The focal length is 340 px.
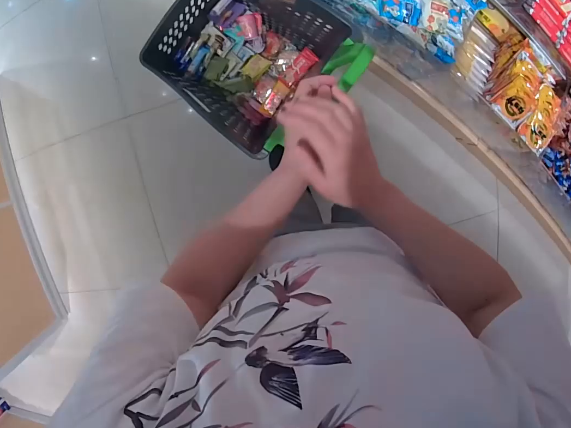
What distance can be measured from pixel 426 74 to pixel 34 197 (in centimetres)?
184.2

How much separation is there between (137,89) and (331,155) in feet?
3.907

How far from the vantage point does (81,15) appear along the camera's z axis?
3.798 ft

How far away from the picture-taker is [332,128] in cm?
34.3

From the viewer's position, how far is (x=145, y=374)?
0.605 feet

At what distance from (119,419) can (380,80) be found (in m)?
1.355

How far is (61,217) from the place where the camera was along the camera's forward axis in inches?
54.85

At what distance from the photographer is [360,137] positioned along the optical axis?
359 millimetres

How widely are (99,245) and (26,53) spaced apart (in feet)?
3.613

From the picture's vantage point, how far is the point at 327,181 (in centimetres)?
36.6

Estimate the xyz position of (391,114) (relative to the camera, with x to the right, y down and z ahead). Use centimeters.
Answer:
(45.0, -39.5, 129.6)

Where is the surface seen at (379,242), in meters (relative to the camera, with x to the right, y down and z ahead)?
(0.121, 0.037, 0.417)

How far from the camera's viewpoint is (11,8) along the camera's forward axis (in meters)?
1.143

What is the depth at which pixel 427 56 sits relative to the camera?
778 mm

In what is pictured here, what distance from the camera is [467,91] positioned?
0.829m

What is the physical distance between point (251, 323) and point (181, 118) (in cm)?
125.7

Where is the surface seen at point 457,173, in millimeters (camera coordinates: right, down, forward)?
(762, -159, 1329)

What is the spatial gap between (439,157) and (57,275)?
6.506 ft
